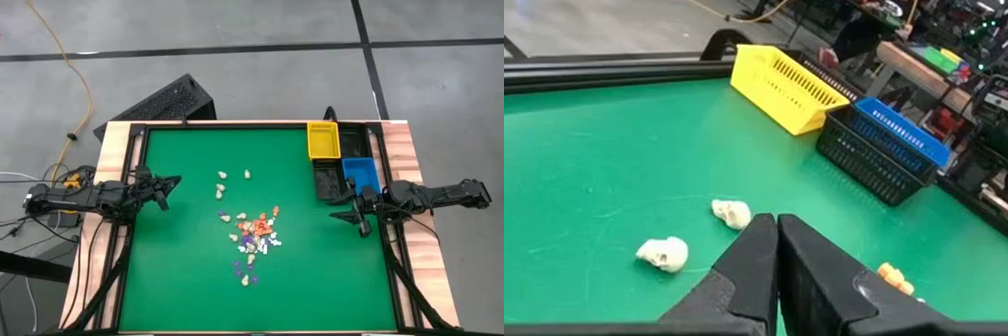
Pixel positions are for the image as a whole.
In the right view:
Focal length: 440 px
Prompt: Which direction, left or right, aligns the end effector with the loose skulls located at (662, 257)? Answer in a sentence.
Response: The loose skulls located at (662, 257) lies to the gripper's left.

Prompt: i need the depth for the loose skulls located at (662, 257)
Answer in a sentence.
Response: The distance between the lens and the loose skulls located at (662, 257) is 31.2 cm.

